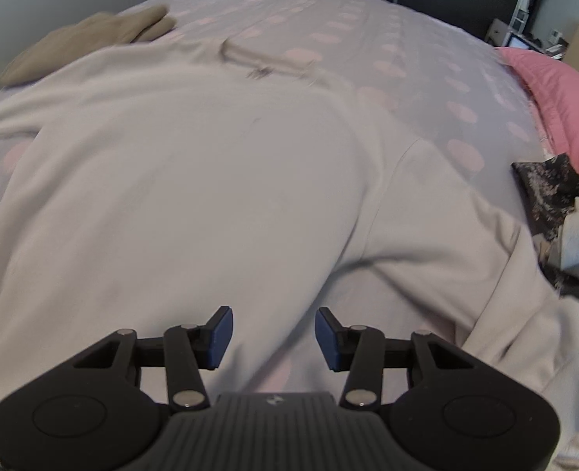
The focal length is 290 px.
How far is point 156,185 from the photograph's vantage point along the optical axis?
0.289 meters

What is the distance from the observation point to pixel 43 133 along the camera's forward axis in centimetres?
33.0

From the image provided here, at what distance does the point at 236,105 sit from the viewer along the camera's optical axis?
376 millimetres

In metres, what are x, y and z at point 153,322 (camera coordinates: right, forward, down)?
(-0.112, 0.216, 0.072)

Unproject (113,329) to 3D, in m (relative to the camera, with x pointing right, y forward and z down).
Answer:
(-0.149, 0.208, 0.080)

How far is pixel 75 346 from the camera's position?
0.195 metres

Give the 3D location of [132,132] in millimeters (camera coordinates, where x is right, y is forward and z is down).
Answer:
(-208, 334, -139)

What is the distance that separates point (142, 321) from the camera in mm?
215

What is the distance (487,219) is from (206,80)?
1.510 ft

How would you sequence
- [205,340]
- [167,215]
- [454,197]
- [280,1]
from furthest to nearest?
[280,1], [454,197], [167,215], [205,340]

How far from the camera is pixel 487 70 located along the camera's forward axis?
711mm

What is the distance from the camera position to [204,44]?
1.414 feet

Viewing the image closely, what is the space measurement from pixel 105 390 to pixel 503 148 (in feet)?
2.086

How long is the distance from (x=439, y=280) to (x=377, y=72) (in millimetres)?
449

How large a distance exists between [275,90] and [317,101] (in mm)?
65

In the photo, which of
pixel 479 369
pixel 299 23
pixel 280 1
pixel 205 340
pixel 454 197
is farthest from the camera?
pixel 280 1

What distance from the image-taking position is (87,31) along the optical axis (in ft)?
1.395

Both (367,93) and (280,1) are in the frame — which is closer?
(367,93)

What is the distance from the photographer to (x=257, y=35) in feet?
1.835

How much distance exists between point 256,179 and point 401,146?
199 millimetres

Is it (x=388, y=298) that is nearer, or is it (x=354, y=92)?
(x=388, y=298)

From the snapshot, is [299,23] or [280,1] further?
[280,1]

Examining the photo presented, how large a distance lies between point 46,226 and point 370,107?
469mm
